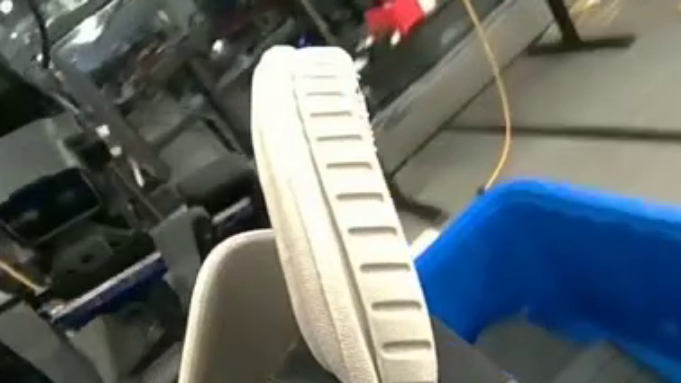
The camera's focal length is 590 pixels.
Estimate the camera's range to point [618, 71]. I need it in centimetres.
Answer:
311.5 cm
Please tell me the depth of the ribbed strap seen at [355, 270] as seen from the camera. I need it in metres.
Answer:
0.082 m
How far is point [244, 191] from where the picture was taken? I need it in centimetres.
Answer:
32.8 cm
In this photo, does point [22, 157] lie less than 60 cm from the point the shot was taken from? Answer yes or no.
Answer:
yes
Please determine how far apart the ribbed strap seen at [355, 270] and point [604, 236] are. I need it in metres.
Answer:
0.531 m
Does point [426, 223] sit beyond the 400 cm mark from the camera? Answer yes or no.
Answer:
no
